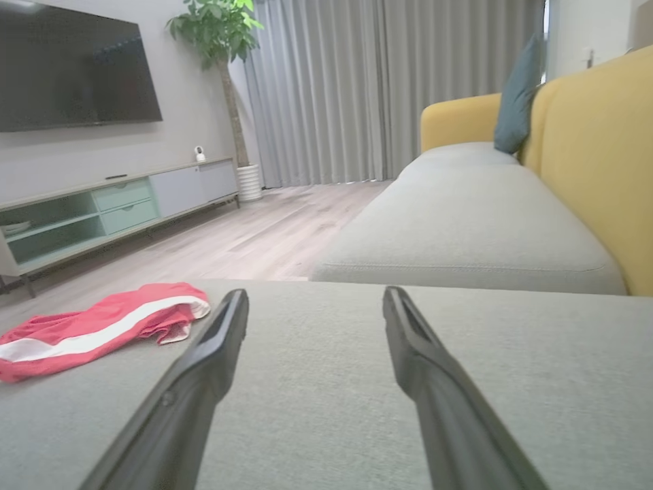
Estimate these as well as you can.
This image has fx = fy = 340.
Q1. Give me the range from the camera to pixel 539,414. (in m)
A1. From where the picture was taken, pixel 539,414 is about 0.228 meters away.

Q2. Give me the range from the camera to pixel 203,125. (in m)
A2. From where the picture was taken, pixel 203,125 is about 3.401 meters away.

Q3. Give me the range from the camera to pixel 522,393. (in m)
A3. From where the picture was taken, pixel 522,393 is about 0.247 meters away.

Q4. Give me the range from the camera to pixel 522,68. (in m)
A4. From where the picture was taken, pixel 522,68 is about 1.642 meters away.

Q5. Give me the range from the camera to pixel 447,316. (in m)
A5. From where the picture was taken, pixel 447,316 is about 0.367 meters away.

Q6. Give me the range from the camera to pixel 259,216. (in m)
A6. From where the picture was taken, pixel 259,216 is about 2.907 meters away.

